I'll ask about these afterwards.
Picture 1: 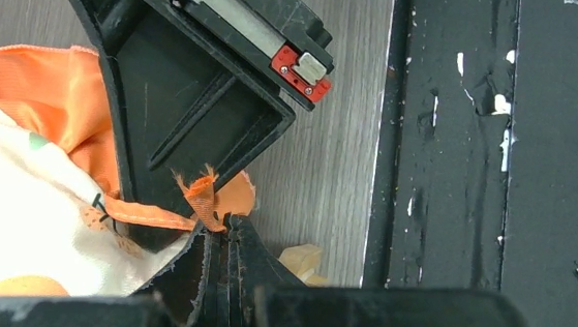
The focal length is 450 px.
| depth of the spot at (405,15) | 0.297 m |
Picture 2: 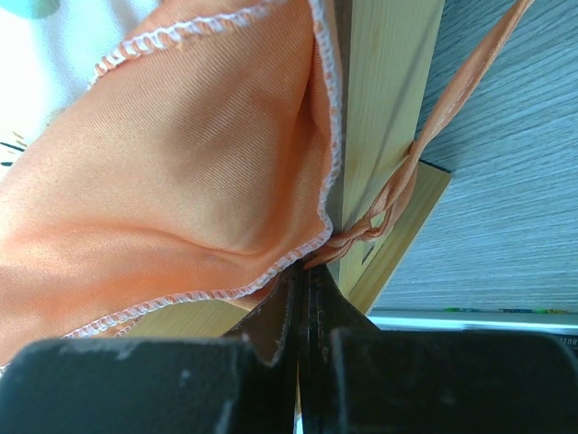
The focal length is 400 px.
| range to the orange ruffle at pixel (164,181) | 0.074 m |
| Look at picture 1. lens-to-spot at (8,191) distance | 0.137 m |
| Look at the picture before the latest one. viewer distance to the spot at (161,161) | 0.153 m |
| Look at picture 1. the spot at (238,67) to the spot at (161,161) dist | 0.046 m |
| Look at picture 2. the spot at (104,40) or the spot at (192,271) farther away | the spot at (192,271) |
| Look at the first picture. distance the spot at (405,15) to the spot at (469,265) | 0.158 m |
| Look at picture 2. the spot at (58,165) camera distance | 0.075 m |
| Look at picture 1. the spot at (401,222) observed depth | 0.276 m |
